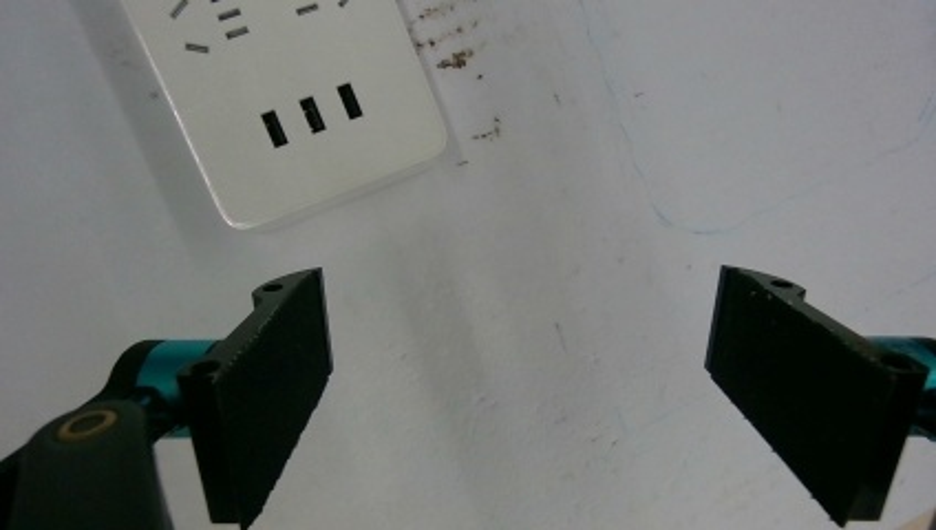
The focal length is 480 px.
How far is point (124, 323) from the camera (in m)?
0.187
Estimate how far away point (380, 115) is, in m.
0.172
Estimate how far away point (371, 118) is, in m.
0.171
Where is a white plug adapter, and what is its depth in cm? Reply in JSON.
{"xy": [294, 82], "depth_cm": 16.6}
